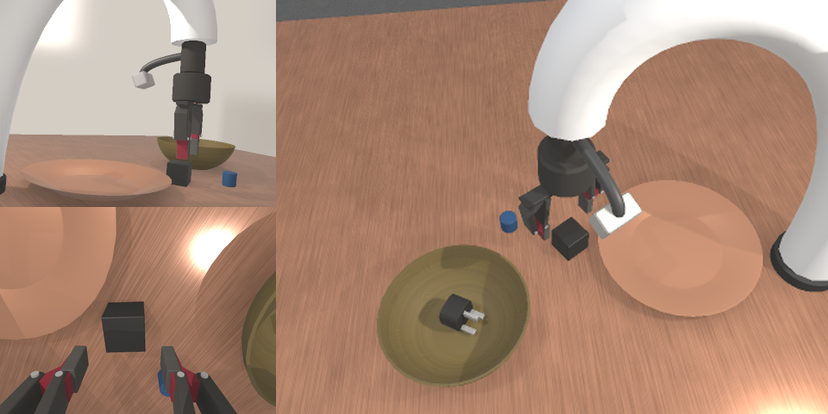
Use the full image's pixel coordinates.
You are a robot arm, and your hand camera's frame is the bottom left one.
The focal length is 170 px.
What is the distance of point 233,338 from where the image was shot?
18.9 centimetres

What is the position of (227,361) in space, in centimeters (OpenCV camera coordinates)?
(10.9, 6.2, 20.3)

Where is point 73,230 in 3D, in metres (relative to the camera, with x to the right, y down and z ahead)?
(-0.053, -0.067, 0.139)

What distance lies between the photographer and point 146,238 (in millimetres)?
148

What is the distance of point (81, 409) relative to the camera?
23.9 centimetres

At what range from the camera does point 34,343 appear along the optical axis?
0.637 feet

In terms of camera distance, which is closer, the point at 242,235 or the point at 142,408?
the point at 242,235

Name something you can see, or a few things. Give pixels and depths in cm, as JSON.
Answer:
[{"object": "block", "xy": [124, 327], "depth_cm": 14.3}]

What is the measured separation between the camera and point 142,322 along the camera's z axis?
14.1cm

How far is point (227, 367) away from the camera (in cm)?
20.6

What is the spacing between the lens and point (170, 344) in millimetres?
193

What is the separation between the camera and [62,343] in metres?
0.194

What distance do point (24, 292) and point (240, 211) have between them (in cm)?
20.8

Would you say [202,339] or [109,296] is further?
[202,339]

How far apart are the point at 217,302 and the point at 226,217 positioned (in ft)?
0.252

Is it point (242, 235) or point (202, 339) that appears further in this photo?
point (202, 339)

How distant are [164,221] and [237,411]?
0.269 metres

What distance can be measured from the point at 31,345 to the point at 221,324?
0.217 metres
